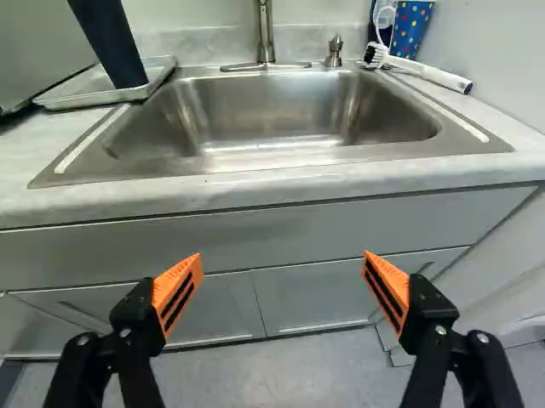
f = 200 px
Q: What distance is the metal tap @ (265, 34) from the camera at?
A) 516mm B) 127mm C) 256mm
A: A
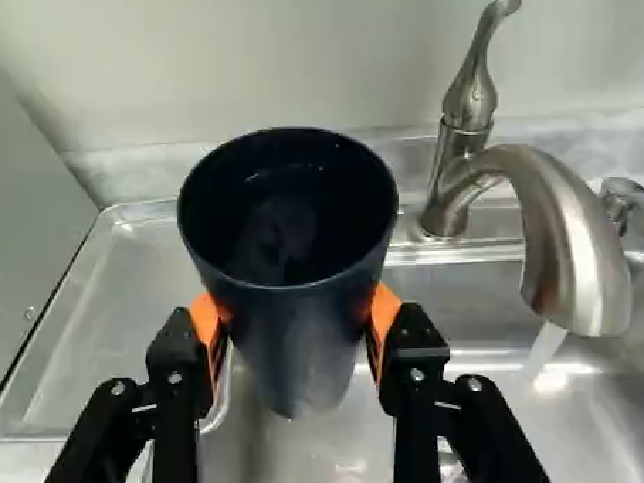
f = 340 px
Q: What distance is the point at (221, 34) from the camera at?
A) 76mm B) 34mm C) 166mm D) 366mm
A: D
